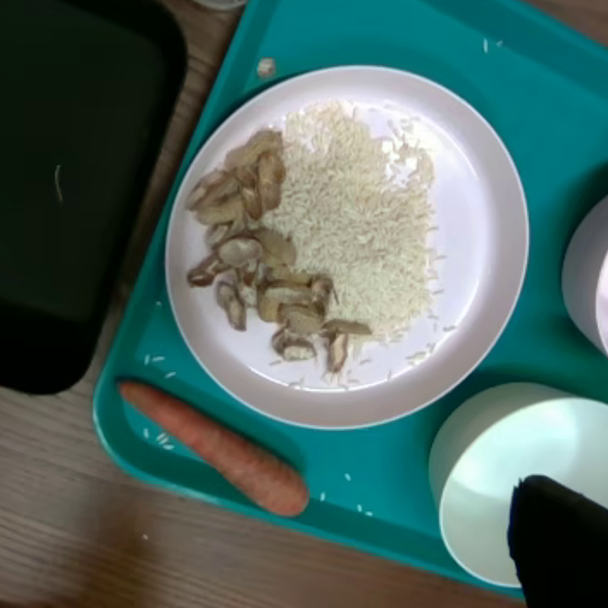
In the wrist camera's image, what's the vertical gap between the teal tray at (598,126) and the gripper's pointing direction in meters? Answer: 0.025 meters up relative to the gripper axis.
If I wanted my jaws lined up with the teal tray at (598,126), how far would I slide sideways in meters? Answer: Maybe 0.188 meters to the right.
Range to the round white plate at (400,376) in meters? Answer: Estimated at 0.321 meters.
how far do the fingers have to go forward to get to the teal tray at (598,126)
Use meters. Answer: 0.236 meters in the pointing direction.
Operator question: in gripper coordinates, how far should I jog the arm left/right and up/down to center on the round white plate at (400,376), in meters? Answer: You'd move 0.089 meters to the right and 0.108 meters down.
